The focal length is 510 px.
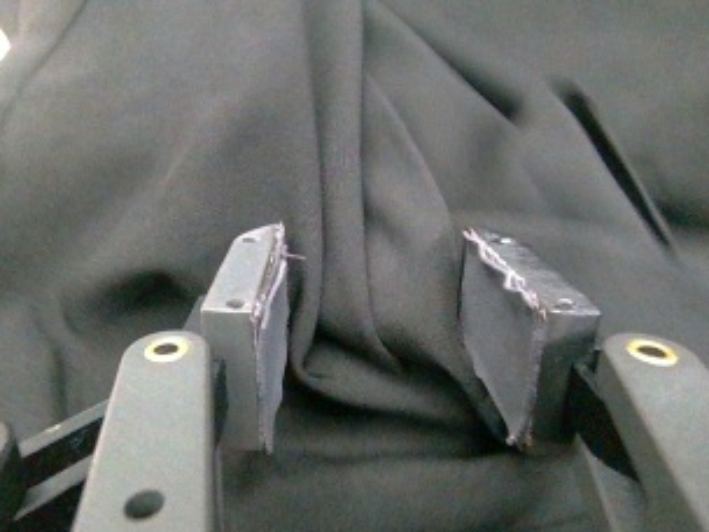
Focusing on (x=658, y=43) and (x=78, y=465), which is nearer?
(x=78, y=465)

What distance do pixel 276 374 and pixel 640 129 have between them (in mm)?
159

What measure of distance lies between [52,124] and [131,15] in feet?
0.167

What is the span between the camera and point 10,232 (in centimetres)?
12.1

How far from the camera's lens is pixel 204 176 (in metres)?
0.130

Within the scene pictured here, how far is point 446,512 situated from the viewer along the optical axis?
103mm

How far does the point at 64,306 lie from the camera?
0.388 ft

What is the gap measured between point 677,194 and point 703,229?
0.014m

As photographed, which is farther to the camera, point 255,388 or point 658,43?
point 658,43

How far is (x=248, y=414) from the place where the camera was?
0.255ft

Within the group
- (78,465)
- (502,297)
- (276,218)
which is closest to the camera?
(78,465)

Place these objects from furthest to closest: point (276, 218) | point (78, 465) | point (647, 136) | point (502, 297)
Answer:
point (647, 136)
point (276, 218)
point (502, 297)
point (78, 465)

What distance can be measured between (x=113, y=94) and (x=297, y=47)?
57mm

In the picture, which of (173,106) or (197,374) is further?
(173,106)

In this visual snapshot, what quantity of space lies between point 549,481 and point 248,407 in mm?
67

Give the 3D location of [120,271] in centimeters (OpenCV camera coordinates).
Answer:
(-5.6, 0.1, 11.8)

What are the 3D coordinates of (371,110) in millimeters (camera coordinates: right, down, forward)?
(5, -48, 155)

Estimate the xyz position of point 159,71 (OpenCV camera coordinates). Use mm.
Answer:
(-60, -60, 152)

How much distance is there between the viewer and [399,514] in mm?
102

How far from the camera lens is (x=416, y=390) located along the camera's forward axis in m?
0.114

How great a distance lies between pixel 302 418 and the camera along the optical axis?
109 millimetres

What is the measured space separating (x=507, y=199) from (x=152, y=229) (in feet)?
0.329

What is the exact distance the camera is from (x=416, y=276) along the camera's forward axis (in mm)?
122
